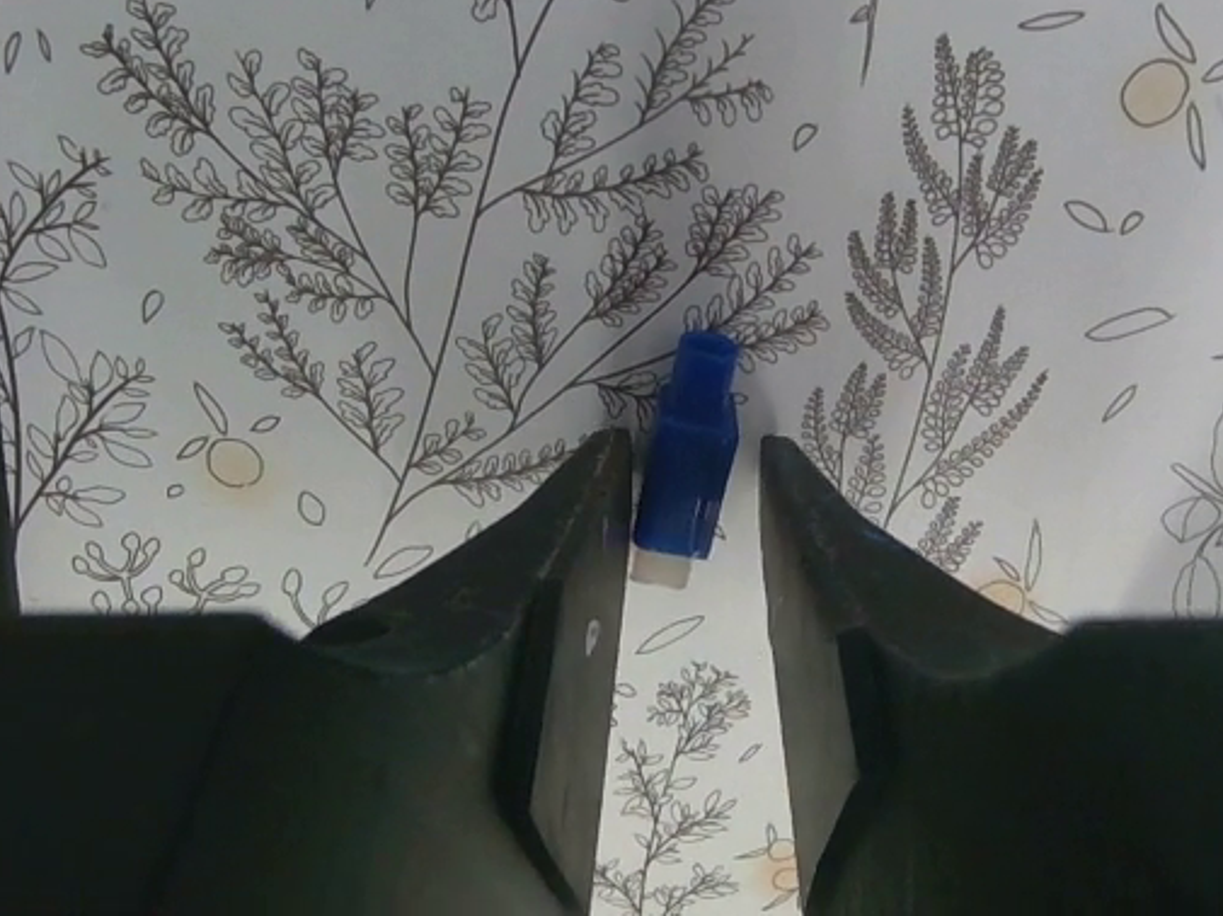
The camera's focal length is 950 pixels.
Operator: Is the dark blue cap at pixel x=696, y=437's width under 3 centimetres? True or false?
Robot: True
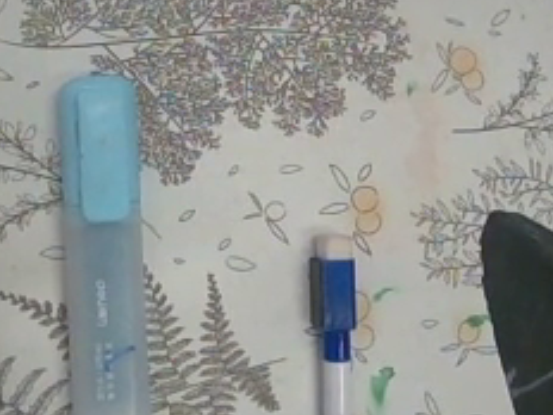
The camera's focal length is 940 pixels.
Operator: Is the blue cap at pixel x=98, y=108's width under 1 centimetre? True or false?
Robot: False
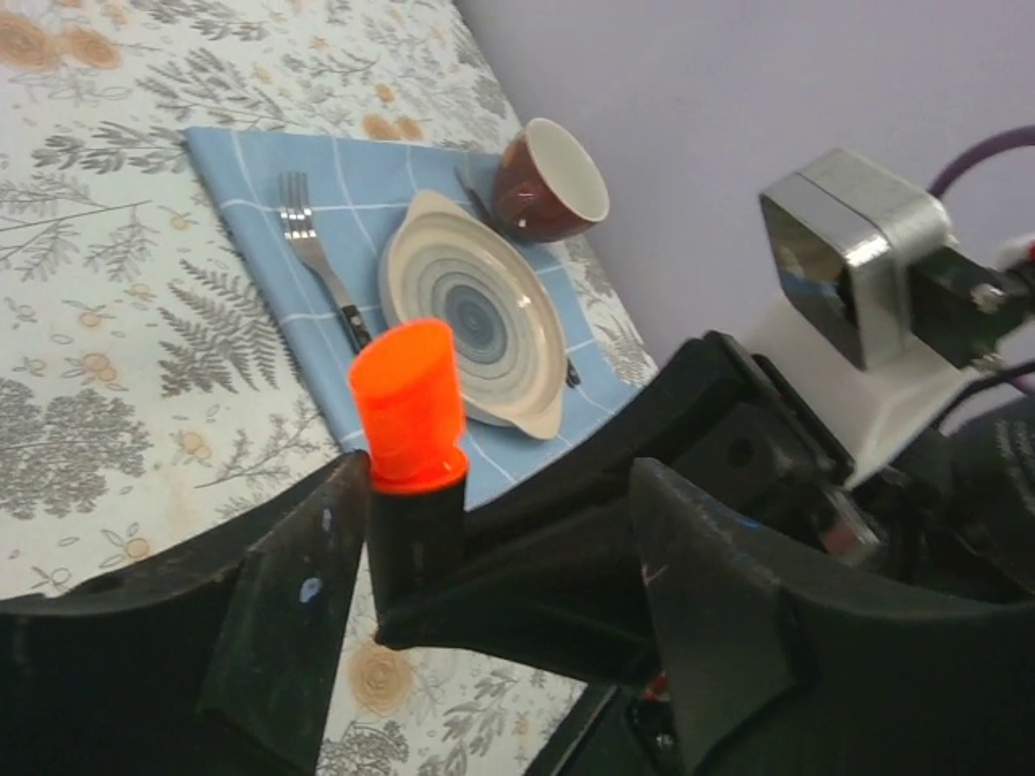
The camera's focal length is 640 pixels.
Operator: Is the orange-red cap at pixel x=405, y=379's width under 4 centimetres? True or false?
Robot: True
